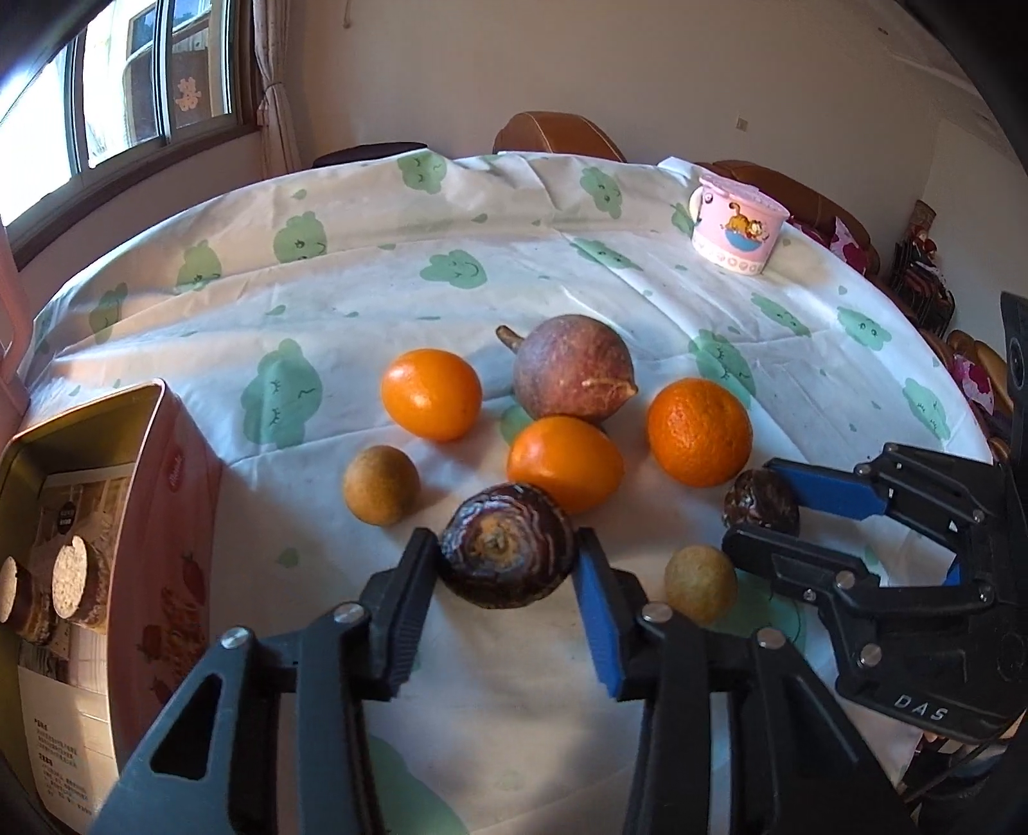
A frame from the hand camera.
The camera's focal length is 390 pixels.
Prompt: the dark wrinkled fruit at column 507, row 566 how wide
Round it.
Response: 4cm

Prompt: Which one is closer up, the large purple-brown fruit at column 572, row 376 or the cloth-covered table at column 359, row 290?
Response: The large purple-brown fruit

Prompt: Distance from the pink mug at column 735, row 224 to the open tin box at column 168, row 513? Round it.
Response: 45cm

